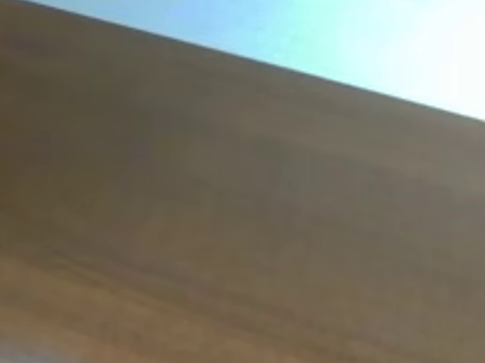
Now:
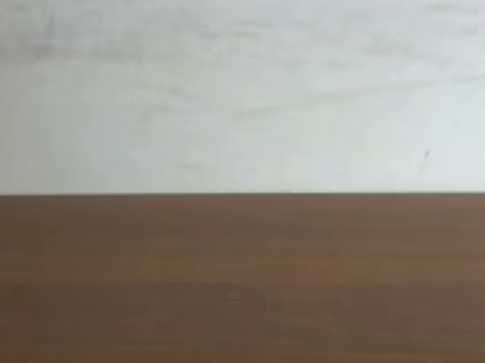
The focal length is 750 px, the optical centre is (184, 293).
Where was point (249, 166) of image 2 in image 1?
[444, 87]
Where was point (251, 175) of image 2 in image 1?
[444, 94]
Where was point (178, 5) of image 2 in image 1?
out of view
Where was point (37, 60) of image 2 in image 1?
out of view
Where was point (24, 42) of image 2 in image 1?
out of view
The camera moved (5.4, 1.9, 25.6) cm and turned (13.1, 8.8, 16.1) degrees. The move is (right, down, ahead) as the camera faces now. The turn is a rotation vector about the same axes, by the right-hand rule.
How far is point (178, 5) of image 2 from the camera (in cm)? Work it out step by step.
Same point in image 1: out of view, so can't triangulate
Depth by eye ~ 54.6 cm
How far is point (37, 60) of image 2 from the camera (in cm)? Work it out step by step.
Same point in image 1: out of view, so can't triangulate
Depth by eye ~ 57.3 cm
